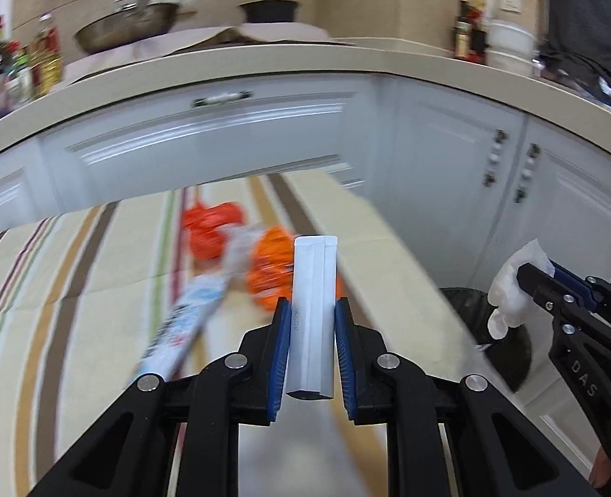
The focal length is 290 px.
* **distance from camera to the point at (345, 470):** 0.139 m.
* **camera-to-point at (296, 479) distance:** 0.135 m.
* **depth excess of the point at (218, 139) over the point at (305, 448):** 0.398 m.
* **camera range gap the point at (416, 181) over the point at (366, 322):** 0.450 m.
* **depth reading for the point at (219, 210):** 0.294 m.
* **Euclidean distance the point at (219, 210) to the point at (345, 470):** 0.263 m.
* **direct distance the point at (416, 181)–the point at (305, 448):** 0.672 m.
